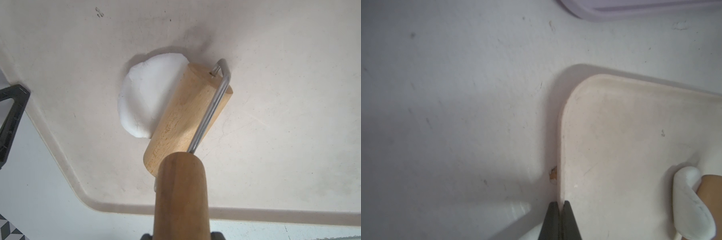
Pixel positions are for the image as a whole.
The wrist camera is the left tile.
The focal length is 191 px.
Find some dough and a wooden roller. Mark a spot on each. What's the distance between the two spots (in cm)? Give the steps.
Dough: at (145, 94), depth ≈ 19.2 cm
Wooden roller: at (189, 118), depth ≈ 14.3 cm
Gap across the image ≈ 4.5 cm
Depth gap = 19.2 - 14.3 = 4.9 cm
Distance = sqrt(gap across the image^2 + depth gap^2) = sqrt(4.5^2 + 4.9^2) = 6.7 cm
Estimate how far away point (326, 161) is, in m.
0.19
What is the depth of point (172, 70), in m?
0.18
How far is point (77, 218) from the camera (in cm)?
37.5
